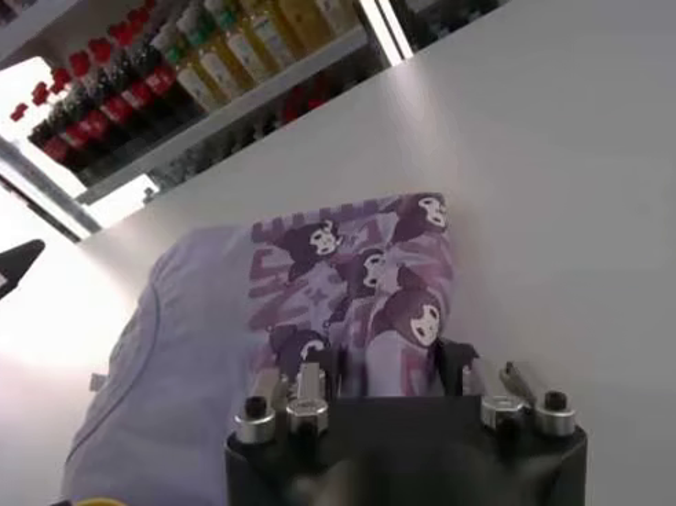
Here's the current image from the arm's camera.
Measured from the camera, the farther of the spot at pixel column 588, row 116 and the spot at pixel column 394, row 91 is the spot at pixel column 394, row 91.
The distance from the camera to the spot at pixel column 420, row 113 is 405 mm.
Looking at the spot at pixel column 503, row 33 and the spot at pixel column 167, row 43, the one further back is the spot at pixel column 167, row 43.
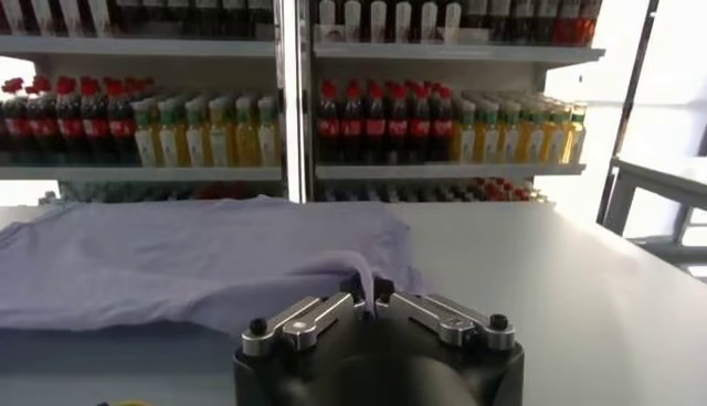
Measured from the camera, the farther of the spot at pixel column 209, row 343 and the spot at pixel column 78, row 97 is the spot at pixel column 78, row 97.
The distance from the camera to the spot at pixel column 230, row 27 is 1050 mm.
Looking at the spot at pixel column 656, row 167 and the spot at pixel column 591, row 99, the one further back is the spot at pixel column 591, row 99.
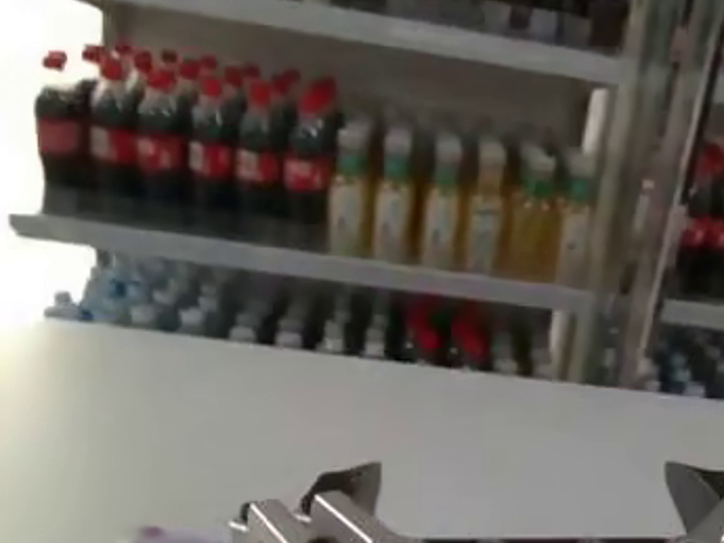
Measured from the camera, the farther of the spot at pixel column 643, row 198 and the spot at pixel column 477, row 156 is the spot at pixel column 477, row 156.
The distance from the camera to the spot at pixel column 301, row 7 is 1033 mm.
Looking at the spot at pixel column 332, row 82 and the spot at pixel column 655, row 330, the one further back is the spot at pixel column 332, row 82.
